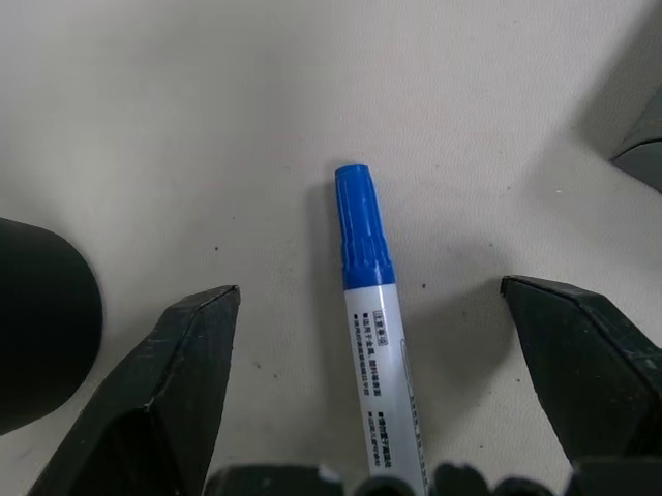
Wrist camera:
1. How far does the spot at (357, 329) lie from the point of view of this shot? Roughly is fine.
About 10 cm
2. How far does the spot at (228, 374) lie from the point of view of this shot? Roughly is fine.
About 9 cm
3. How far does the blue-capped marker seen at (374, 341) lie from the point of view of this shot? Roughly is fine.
About 10 cm
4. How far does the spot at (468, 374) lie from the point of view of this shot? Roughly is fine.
About 10 cm
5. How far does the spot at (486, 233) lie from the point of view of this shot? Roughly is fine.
About 11 cm
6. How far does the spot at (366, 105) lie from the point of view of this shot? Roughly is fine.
About 12 cm
